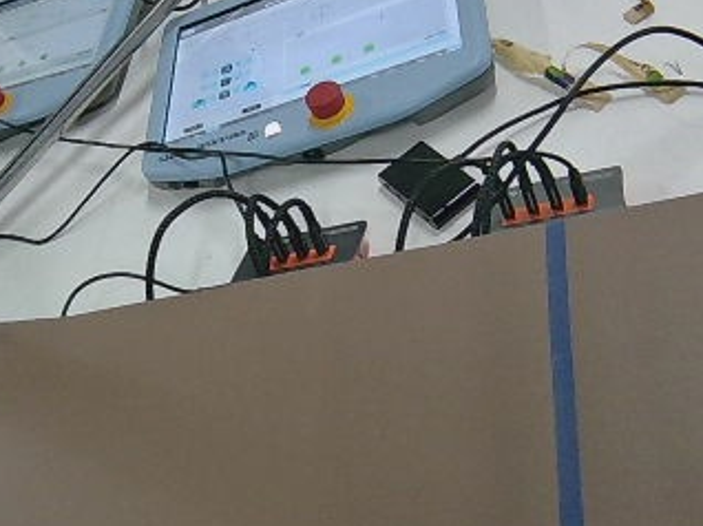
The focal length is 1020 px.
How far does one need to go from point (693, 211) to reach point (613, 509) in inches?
6.32

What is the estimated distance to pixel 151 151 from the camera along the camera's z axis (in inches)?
32.92

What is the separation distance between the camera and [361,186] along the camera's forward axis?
762 millimetres

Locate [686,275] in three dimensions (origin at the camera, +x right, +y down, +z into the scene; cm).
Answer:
(15.8, 0.6, 49.4)

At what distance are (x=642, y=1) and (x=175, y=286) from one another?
0.40 metres

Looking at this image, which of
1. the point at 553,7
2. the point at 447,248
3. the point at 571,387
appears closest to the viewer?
the point at 571,387

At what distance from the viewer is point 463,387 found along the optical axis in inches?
19.75

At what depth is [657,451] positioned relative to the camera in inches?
17.56

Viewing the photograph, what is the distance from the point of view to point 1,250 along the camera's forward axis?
0.89 meters

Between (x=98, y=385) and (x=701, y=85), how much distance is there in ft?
1.45

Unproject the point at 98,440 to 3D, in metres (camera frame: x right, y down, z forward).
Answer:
(-0.143, 0.101, 0.569)

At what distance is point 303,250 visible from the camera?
0.69 metres

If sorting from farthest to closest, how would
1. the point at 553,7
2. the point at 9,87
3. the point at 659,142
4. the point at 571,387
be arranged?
the point at 9,87 → the point at 553,7 → the point at 659,142 → the point at 571,387

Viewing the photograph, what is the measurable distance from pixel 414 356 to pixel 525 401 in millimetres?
65

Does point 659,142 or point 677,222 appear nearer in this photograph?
point 677,222

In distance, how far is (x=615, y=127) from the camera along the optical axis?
0.71m

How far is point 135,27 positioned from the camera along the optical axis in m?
0.92

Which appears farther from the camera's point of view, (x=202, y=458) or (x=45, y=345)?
(x=45, y=345)

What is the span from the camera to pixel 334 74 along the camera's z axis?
0.81m

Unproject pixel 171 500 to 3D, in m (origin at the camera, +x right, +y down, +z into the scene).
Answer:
(-0.093, 0.123, 0.525)

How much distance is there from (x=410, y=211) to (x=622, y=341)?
17.8cm

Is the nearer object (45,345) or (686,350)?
(686,350)

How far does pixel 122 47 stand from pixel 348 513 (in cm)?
57.6
